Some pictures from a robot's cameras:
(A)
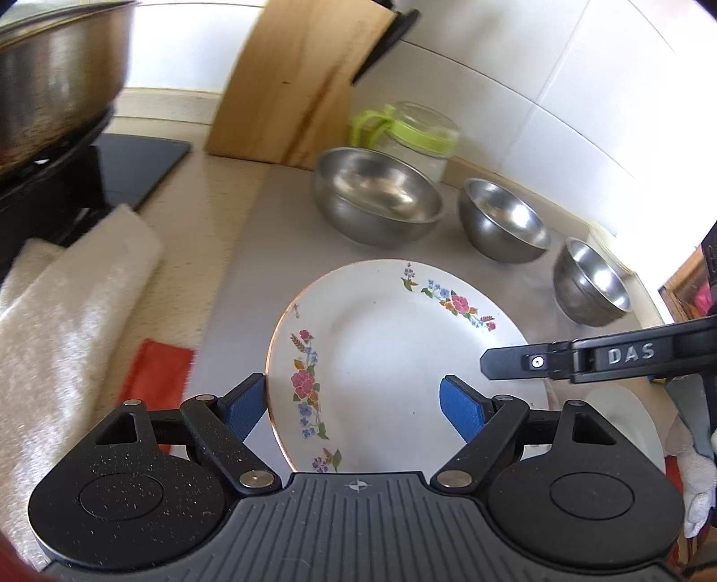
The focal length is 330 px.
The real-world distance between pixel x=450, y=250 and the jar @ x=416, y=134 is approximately 11.9cm.
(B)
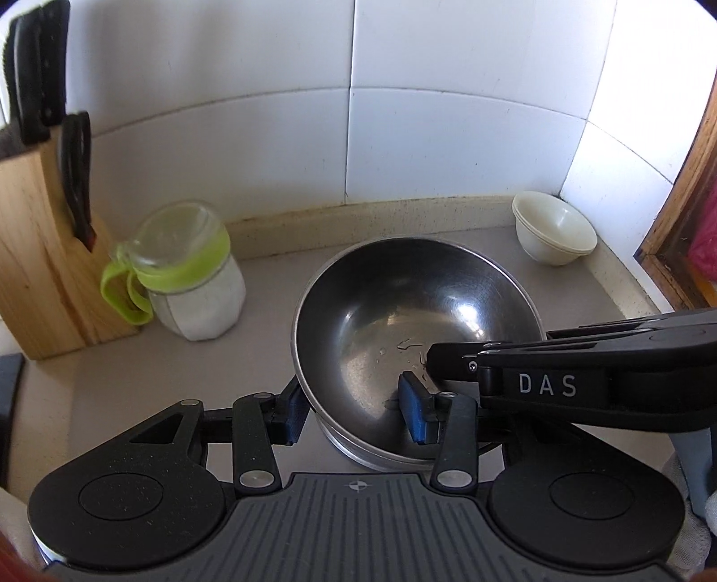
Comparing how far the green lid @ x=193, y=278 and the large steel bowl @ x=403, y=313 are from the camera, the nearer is the large steel bowl.
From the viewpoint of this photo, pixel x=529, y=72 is 25.2cm away.
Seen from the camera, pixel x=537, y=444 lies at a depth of 6.6cm.
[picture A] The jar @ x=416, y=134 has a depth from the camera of 28.9cm.
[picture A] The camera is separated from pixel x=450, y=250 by 31.9cm.
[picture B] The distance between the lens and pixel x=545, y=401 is 7.6cm.
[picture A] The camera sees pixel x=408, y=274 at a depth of 18.6cm.
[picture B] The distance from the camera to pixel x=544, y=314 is 29.5cm.
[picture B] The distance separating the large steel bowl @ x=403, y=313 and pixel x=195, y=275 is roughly 14.3cm.
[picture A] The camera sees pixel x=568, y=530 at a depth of 3.9cm.
